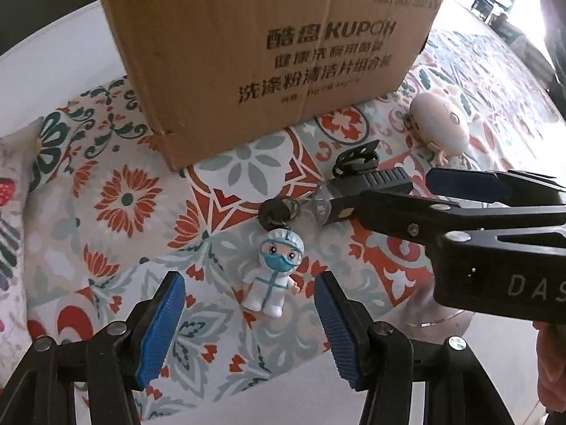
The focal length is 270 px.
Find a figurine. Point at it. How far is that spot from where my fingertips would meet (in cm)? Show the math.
Where the fingertips would meet: at (248, 278), depth: about 13.1 cm
Figurine: at (268, 283), depth: about 14.8 cm
Forward = object depth - fingertip depth = 14.8 - 13.1 = 1.7 cm
Right of the fingertips: about 1.1 cm
Down from the fingertips: about 0.7 cm
Total distance = sqrt(forward^2 + right^2 + down^2) = sqrt(1.7^2 + 1.1^2 + 0.7^2) = 2.1 cm
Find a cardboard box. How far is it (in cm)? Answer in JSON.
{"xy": [251, 25], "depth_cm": 10.4}
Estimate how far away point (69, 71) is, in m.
0.24
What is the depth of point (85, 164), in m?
0.19
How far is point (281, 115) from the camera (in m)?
0.18
